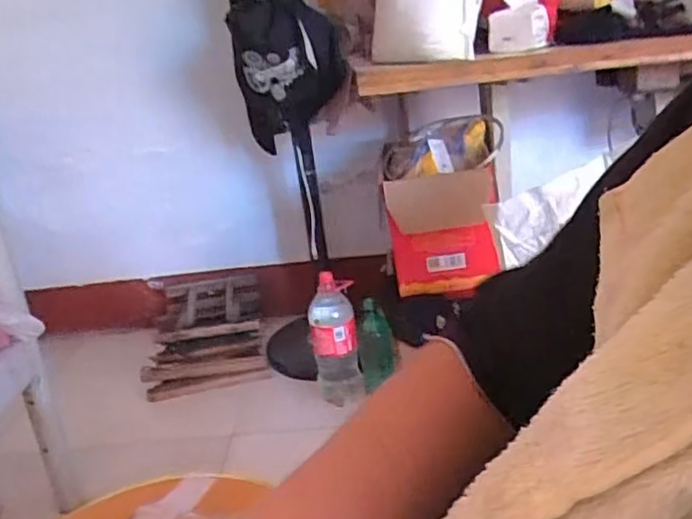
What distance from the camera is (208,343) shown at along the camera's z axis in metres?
1.675

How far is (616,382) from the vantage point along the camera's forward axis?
198mm

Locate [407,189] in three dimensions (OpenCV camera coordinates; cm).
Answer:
(12.9, -14.6, 131.8)

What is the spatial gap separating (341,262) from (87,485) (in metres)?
0.970

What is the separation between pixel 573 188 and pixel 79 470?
118.1 cm

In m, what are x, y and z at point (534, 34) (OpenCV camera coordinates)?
(0.374, -0.448, 1.252)

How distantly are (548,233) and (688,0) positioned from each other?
80.8 centimetres

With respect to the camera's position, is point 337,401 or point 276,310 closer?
point 337,401

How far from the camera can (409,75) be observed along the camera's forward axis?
1173 mm

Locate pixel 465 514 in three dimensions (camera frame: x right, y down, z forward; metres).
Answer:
(0.044, 0.094, 0.230)

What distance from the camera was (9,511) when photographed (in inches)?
51.55

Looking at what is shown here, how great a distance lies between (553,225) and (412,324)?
0.561 metres

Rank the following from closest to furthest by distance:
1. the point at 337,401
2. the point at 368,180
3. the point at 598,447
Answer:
the point at 598,447 → the point at 337,401 → the point at 368,180

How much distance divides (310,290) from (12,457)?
3.239 feet

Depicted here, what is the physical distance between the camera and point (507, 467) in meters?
0.222

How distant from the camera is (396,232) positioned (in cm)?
133.8

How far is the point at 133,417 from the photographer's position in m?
1.553

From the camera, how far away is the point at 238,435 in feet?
4.968

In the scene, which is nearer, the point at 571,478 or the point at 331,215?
the point at 571,478

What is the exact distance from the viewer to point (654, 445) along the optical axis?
180mm

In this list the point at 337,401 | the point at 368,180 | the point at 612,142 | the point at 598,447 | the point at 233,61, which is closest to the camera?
the point at 598,447

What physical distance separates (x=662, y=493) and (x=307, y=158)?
1494mm
